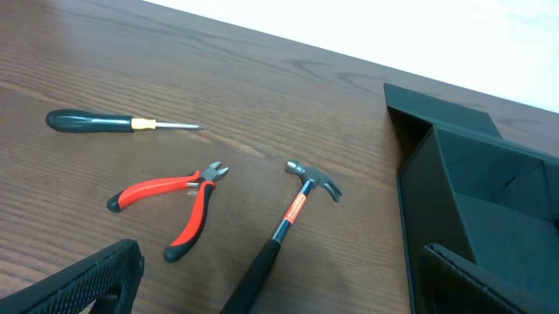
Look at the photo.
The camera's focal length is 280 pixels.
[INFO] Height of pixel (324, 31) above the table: 3.1cm
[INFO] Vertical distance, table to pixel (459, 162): 4.7cm
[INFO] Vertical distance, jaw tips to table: 13.9cm
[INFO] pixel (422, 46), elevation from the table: 5.3cm
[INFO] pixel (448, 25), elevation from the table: 10.1cm
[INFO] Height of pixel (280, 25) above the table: 2.1cm
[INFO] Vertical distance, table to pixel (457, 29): 9.9cm
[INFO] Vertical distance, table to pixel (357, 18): 7.0cm
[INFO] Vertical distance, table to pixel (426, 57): 3.6cm
